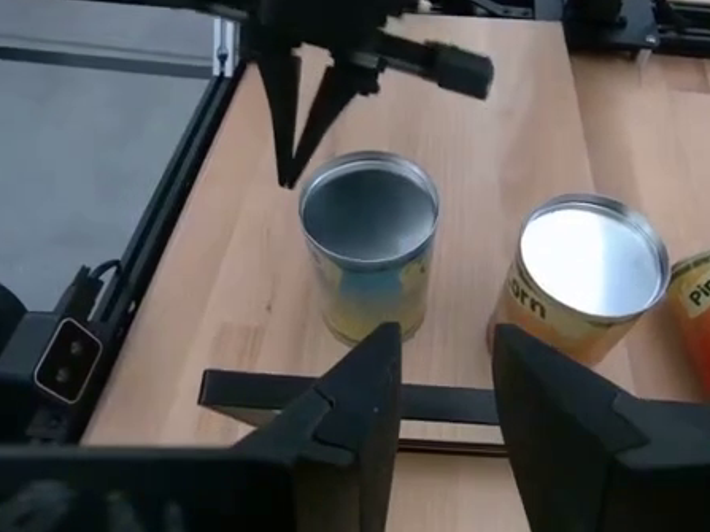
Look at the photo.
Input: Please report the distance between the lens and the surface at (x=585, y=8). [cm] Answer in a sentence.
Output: The estimated depth of the surface at (x=585, y=8) from the camera is 50.9 centimeters.
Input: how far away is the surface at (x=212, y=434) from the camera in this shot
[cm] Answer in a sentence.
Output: The distance from the camera to the surface at (x=212, y=434) is 33.1 centimeters.
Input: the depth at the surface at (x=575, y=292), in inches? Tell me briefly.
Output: The surface at (x=575, y=292) is at a depth of 8.4 inches.
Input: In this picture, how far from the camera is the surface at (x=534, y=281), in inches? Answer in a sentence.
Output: Measured from the camera, the surface at (x=534, y=281) is 8.6 inches away.
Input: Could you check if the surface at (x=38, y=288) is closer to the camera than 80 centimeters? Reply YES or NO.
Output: NO
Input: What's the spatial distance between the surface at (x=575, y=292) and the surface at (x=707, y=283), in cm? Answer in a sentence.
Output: The vector from the surface at (x=575, y=292) to the surface at (x=707, y=283) has a length of 16.1 centimeters.
